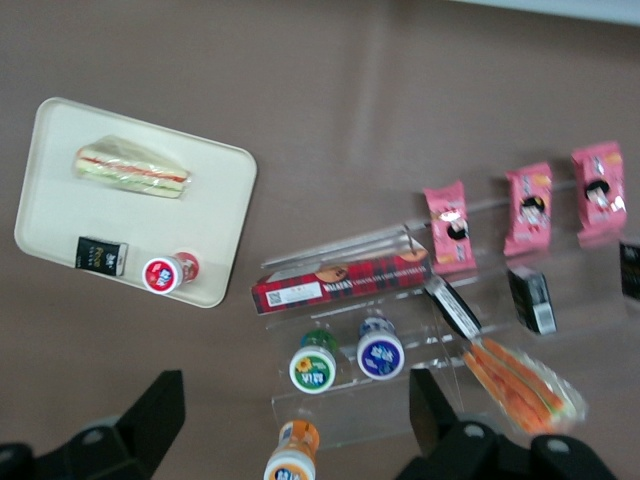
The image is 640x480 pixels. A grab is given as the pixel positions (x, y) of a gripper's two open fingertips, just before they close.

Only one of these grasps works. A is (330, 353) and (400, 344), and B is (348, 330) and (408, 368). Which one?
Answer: B

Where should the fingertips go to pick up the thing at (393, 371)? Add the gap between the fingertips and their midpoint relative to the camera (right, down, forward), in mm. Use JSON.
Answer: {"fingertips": [[349, 352], [409, 344]], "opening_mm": 75, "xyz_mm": [68, 134, 478]}

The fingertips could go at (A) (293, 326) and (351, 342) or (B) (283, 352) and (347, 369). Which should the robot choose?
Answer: B

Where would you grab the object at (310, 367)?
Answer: [[286, 353], [343, 370]]

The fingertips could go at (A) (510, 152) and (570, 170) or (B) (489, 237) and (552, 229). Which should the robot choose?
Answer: B

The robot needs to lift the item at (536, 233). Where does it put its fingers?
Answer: [[492, 216], [553, 204]]

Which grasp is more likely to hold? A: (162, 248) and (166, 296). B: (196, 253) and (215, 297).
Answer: A

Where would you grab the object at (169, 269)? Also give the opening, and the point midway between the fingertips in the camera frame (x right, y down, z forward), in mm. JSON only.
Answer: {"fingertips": [[162, 249], [179, 294]], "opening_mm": 73, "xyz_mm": [-234, 48, 587]}

